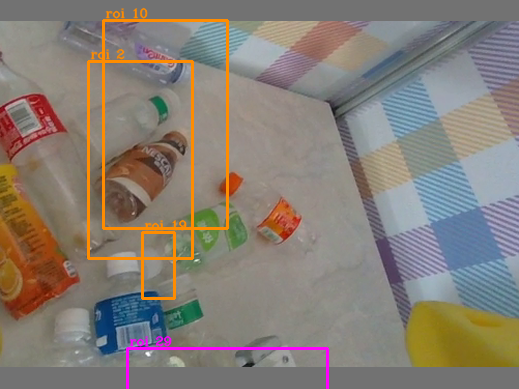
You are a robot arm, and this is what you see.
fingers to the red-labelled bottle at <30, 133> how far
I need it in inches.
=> Roughly 13.1 inches.
